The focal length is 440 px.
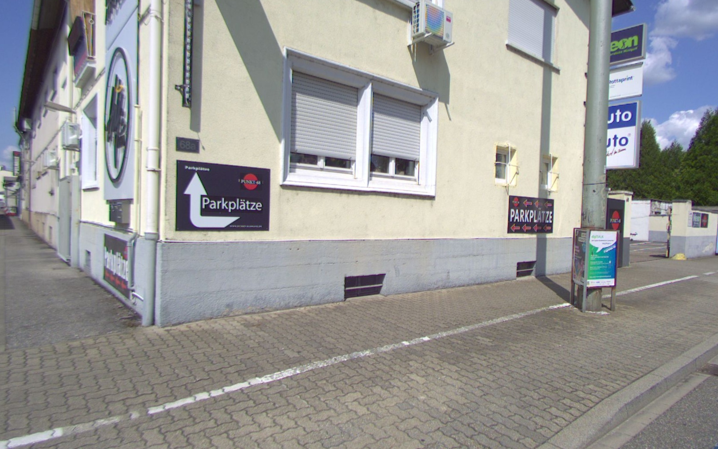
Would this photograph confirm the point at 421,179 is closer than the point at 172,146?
No

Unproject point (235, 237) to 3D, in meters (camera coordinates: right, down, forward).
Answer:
(-1.59, 0.16, 5.72)

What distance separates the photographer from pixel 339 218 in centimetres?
674

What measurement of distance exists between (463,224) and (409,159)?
1.61 m

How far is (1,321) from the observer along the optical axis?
5534 mm

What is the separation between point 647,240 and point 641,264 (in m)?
17.6

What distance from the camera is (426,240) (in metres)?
7.86

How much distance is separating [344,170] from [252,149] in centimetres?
170

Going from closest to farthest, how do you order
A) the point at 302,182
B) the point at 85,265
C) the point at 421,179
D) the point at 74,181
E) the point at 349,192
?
the point at 302,182 → the point at 349,192 → the point at 421,179 → the point at 85,265 → the point at 74,181

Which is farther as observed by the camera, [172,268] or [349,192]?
[349,192]

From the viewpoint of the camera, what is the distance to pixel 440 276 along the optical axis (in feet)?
26.6

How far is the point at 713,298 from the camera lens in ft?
27.3

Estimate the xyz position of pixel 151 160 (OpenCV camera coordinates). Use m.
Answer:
(-2.41, -0.72, 5.22)

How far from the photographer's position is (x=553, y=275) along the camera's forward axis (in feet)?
34.2

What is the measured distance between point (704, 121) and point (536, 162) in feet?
160

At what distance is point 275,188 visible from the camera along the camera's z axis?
6049 mm

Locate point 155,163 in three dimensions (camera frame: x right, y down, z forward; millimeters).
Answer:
(-2370, -680, 5228)

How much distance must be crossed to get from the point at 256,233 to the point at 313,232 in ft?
2.91

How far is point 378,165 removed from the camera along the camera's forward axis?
7.61 metres

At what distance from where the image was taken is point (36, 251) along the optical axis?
586 inches

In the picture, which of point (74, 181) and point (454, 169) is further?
point (74, 181)

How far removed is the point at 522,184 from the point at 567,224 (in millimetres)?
2267

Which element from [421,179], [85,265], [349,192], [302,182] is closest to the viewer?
[302,182]
